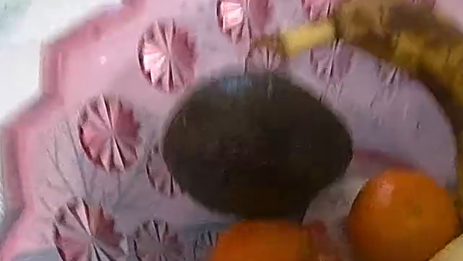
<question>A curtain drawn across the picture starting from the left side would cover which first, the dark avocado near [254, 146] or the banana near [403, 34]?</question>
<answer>the dark avocado</answer>
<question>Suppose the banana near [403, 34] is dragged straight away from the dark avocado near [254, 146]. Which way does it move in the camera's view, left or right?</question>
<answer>right</answer>
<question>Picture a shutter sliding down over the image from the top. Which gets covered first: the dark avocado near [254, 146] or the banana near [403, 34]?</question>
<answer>the banana</answer>
